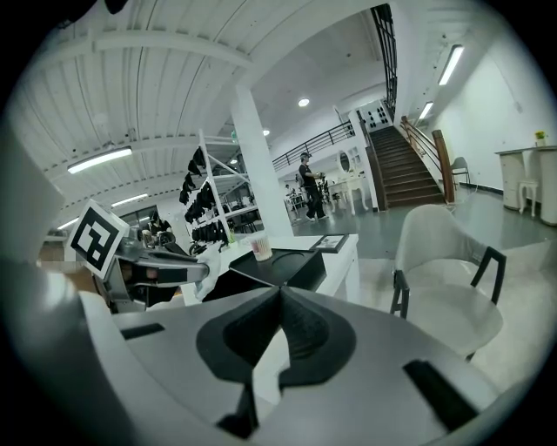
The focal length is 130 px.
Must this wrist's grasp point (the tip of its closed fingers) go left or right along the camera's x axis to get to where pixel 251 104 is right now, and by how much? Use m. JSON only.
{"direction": "left", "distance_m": 0.385}

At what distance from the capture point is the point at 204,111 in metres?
1.70

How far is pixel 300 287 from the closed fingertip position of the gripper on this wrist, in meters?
0.17

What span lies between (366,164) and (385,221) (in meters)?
1.30

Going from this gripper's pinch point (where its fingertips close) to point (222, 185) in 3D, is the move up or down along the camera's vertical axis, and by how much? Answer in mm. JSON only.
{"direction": "up", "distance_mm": 560}

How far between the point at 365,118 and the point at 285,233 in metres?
7.49

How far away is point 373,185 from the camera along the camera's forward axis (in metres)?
2.30

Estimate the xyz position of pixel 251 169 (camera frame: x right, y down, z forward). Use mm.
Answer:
(-342, -633, 1486)

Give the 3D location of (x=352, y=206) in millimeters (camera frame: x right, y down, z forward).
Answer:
(1569, -361, 2671)

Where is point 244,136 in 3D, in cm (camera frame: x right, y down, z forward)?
(-44.4, -104.8, 140.2)

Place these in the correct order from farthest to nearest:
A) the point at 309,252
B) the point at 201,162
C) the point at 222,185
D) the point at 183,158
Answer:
the point at 183,158
the point at 222,185
the point at 201,162
the point at 309,252

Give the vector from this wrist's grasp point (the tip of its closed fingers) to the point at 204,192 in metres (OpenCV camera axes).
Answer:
(-0.771, -0.365, 1.118)

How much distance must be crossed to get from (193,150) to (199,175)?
219.7cm

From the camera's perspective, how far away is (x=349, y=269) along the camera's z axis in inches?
19.36

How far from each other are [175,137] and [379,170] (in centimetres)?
419.9

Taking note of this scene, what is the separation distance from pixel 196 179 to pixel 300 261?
2081 millimetres

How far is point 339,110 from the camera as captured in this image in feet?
15.88

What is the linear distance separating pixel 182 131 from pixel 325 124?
6171 mm

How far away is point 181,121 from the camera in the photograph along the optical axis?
1689mm

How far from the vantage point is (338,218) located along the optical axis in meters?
2.84

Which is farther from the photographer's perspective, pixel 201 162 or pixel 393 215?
pixel 393 215

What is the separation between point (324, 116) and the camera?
17.220ft

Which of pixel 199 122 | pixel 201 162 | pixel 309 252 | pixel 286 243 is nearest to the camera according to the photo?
pixel 309 252

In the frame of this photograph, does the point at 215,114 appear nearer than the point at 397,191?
Yes

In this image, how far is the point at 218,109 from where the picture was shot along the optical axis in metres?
1.69

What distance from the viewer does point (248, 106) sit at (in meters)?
1.35

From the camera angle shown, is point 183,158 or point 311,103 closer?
point 183,158
